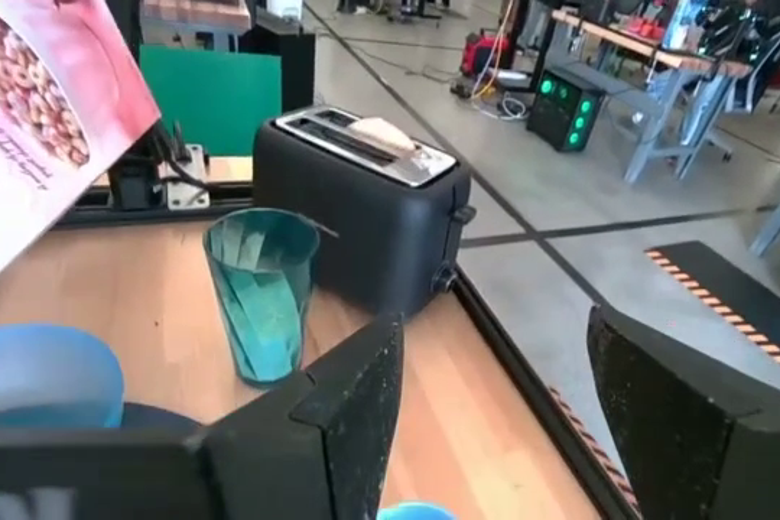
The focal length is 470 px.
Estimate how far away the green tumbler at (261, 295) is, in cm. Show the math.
Physical size ≈ 16.3 cm
Opposite edges: (261, 208), (261, 383)
Size in the image = 383 − 208 = 175 px
Distance = focal length × physical size ÷ size in the image = 470 × 16.3 ÷ 175 = 43.8 cm
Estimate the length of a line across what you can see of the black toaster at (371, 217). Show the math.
Physical size ≈ 24.5 cm
Opposite edges: (253, 169), (456, 252)
Size in the image = √((456 − 253)² + (252 − 169)²) = 219 px
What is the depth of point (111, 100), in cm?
38.5
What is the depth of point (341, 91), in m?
3.616
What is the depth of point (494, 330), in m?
0.549
